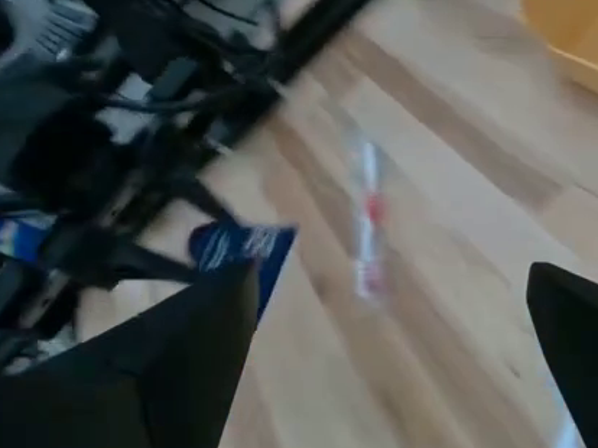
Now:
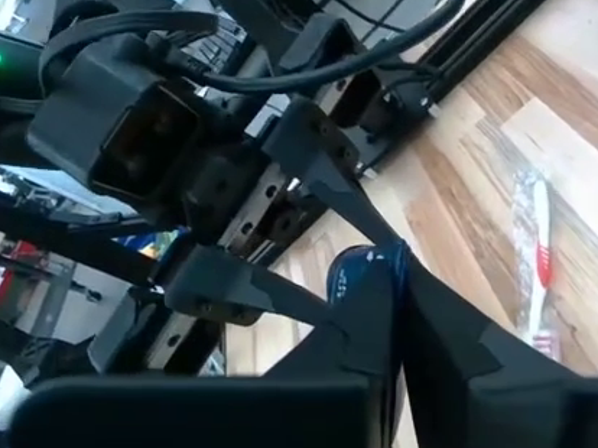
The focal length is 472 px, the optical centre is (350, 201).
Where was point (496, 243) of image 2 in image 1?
[335, 195]
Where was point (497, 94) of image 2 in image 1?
[335, 75]
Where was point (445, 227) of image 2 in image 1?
[293, 188]
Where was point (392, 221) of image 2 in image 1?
[246, 190]
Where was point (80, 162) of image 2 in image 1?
moved
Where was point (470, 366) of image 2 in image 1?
on the gripper
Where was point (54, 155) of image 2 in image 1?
moved
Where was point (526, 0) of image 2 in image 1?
out of view
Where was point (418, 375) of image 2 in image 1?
on the gripper
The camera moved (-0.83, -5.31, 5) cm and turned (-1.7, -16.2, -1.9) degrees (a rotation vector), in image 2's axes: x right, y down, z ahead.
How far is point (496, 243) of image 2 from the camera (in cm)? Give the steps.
Same point in image 1: (335, 195)
Lens distortion: small
Corrected for the turn = (335, 195) rotated by (1.7, 16.2, 1.9) degrees = (471, 182)
Parallax in y = 182 - 243 = -61 px
Pixels from centre = 182 - 201 = -19 px
Depth = (focal length * move down - pixels from centre * move ahead) / parallax = (472 * (-5.31) - (-19) * 5) / (-61) = (-2506.32 - (-95)) / (-61) = -2411.32 / (-61) = 39.5 cm
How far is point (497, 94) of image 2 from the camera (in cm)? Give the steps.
Same point in image 1: (335, 75)
Lens distortion: small
Corrected for the turn = (335, 75) rotated by (1.7, 16.2, 1.9) degrees = (476, 57)
Parallax in y = 57 - 94 = -37 px
Pixels from centre = 57 - 201 = -144 px
Depth = (focal length * move down - pixels from centre * move ahead) / parallax = (472 * (-5.31) - (-144) * 5) / (-37) = (-2506.32 - (-720)) / (-37) = -1786.32 / (-37) = 48.3 cm
